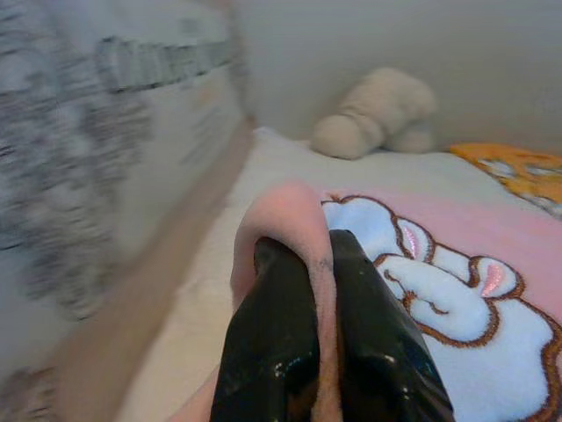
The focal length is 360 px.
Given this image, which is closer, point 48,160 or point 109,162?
point 48,160

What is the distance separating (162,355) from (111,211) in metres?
0.169

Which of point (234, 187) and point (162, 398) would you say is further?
point (234, 187)

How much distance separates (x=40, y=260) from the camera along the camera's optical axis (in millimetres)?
269

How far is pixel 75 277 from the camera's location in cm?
31.1

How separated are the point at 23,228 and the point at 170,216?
0.291 m

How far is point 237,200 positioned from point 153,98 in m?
0.321

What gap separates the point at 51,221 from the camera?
281 mm

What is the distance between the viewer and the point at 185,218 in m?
0.607

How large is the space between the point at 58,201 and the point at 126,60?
0.717 ft

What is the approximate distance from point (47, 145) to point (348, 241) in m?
0.294

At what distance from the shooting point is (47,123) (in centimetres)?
28.5

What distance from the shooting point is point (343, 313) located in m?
0.061

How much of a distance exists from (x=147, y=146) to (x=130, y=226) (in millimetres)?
115

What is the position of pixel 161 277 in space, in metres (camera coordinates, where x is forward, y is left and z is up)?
(0.484, 0.169, -0.086)

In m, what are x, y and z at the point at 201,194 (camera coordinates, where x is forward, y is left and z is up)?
(0.690, 0.163, 0.037)

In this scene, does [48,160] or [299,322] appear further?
[48,160]

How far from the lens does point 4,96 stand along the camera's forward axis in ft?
0.811

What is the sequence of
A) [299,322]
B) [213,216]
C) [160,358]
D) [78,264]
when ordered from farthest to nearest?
[213,216]
[160,358]
[78,264]
[299,322]

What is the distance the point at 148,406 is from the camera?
34.5cm

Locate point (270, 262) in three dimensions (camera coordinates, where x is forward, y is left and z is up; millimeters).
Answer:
(73, 3, -10)

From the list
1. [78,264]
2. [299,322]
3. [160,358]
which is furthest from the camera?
[160,358]

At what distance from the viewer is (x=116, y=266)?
1.245 feet
